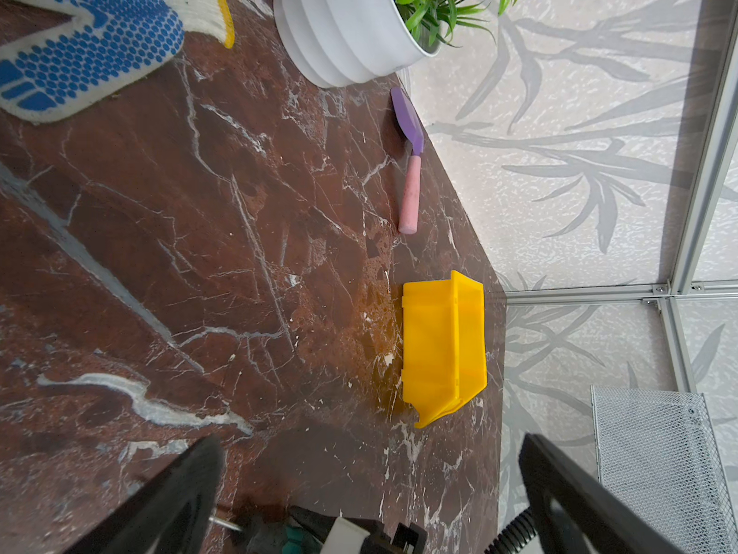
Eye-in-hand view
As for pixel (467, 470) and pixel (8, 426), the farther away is pixel (467, 470).
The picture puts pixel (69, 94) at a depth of 16 cm.
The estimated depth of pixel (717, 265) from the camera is 70 cm.
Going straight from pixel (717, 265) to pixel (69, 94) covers 109 cm.
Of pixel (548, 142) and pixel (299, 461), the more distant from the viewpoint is pixel (548, 142).
